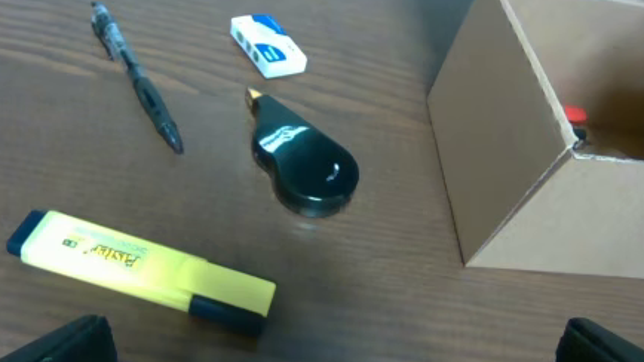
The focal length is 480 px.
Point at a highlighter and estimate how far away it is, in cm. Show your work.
Position in the image: (58, 242)
Edges: (17, 230), (268, 310)
Size in pixels = sqrt((268 - 17)^2 + (310 - 230)^2) = 263 px
True size ≈ 11.4 cm
Depth = focal length * true size / size in pixels = 480 * 11.4 / 263 = 20.8 cm
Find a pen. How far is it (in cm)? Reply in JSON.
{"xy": [106, 27], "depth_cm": 30.7}
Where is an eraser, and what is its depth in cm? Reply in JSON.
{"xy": [273, 52], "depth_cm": 31.5}
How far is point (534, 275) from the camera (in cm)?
27.0
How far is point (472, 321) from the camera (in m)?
0.243
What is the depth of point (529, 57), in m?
0.224
